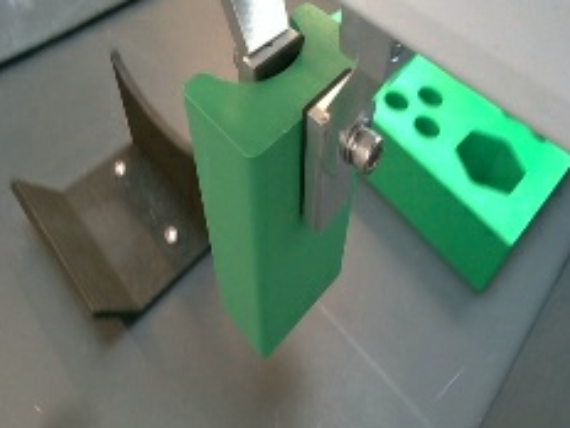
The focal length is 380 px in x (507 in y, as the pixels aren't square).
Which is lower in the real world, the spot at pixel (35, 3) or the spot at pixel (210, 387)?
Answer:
the spot at pixel (210, 387)
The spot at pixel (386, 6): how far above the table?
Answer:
8.5 in
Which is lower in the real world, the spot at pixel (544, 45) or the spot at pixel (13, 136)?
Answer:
the spot at pixel (13, 136)
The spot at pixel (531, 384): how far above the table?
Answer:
0.8 in
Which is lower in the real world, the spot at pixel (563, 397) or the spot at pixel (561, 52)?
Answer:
the spot at pixel (563, 397)
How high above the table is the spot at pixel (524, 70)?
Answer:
8.6 in
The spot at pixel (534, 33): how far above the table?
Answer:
8.7 in
